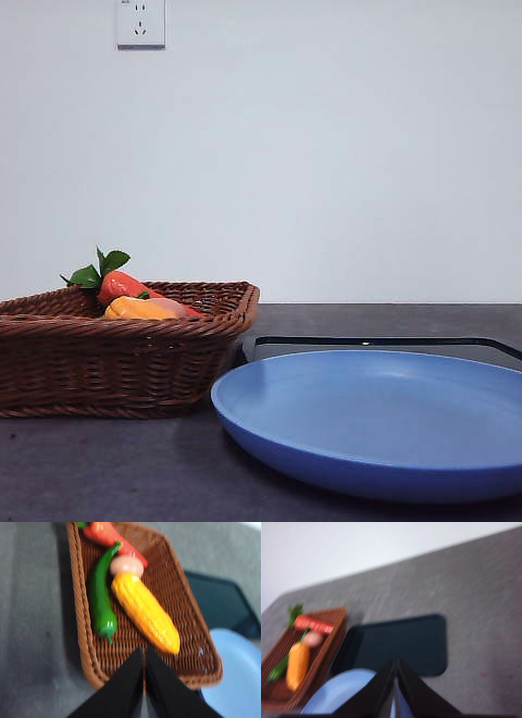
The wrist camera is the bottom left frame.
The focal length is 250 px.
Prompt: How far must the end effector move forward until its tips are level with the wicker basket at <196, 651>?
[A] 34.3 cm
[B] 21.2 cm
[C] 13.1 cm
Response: B

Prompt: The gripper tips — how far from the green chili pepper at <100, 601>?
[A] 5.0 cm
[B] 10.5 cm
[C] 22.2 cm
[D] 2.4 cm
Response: C

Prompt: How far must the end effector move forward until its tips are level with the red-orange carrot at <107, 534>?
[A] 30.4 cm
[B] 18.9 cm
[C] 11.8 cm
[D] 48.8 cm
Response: A

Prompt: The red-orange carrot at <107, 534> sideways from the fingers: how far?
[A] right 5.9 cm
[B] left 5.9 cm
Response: B

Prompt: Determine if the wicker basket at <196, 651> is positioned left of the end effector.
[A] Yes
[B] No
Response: B

